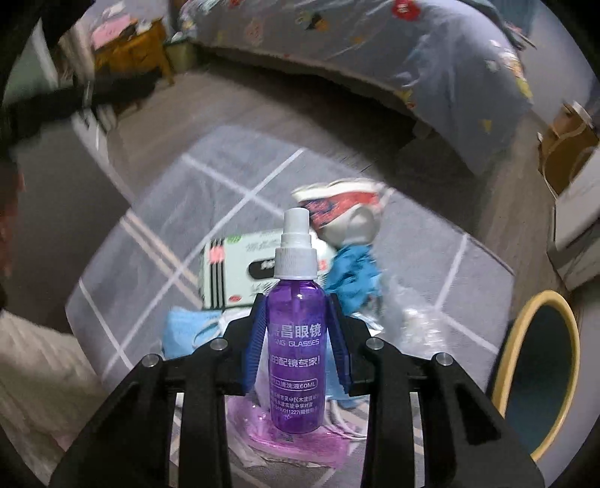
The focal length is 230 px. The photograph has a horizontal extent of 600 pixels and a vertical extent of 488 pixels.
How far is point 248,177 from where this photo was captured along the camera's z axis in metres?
0.284

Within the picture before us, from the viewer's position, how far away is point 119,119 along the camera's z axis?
0.871 m

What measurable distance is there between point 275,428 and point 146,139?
39.74 inches

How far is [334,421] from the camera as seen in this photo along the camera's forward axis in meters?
0.159

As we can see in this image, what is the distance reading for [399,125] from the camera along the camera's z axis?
708 mm

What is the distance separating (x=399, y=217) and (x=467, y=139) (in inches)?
13.66

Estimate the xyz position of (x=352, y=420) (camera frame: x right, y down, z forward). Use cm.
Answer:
(5.0, 15.7, 15.9)

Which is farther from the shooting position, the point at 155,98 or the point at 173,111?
the point at 155,98

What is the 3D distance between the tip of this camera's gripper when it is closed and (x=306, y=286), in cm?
2.6

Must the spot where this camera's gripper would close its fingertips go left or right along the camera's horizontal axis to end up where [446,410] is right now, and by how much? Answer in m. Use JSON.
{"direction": "right", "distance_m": 0.042}

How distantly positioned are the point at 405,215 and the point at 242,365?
0.812 ft

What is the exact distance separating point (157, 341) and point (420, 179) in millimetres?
702

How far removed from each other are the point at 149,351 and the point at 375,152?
0.714 m

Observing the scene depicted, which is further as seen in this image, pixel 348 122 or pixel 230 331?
pixel 348 122

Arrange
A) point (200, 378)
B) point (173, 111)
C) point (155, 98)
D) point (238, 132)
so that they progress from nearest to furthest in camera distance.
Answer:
1. point (200, 378)
2. point (238, 132)
3. point (173, 111)
4. point (155, 98)

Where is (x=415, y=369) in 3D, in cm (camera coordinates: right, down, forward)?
(4.3, 4.5, 6.6)

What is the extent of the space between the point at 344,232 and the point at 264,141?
19.6 centimetres

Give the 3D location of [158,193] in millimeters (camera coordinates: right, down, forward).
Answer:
(-194, -73, 276)

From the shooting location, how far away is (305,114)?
0.723m

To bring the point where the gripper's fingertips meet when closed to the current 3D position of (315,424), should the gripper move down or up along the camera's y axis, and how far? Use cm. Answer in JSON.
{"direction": "down", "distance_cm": 6.5}

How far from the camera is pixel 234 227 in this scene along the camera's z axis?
0.252 metres

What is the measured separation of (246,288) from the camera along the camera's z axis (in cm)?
20.2

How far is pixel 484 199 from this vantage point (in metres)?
0.563

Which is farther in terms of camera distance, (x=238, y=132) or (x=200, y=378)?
(x=238, y=132)

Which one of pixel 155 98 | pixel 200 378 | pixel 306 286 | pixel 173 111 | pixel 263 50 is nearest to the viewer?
pixel 200 378

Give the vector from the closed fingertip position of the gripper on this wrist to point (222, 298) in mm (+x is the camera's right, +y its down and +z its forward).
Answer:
(-68, 12, 68)

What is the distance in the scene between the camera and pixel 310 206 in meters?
0.228
